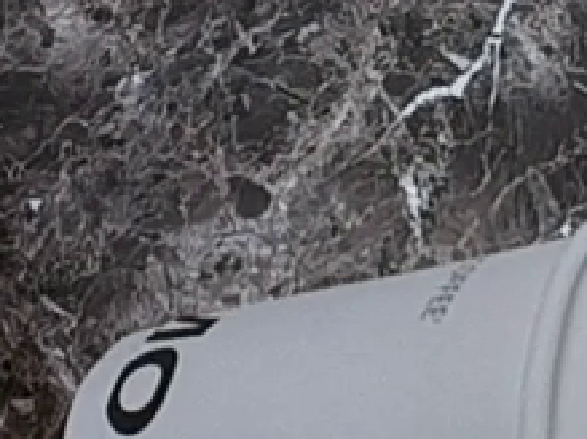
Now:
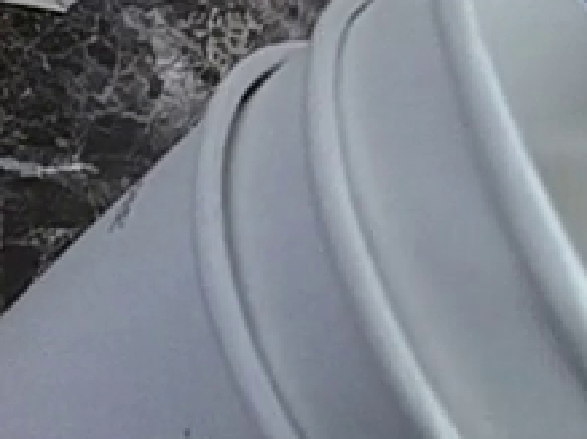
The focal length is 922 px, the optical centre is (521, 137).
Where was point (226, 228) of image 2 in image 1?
moved
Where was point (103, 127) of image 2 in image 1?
[0, 85]
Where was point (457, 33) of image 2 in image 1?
moved
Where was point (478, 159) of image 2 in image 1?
moved
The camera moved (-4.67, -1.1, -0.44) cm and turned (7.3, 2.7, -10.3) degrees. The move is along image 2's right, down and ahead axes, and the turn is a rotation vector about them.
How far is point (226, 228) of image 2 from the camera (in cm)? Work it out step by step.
Same point in image 1: it moved, so can't triangulate
Depth by eye ≈ 9.1 cm
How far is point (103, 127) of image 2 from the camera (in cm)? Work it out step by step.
Same point in image 1: (0, 85)
Lens distortion: too large to triangulate
Depth by eye ≈ 24.9 cm
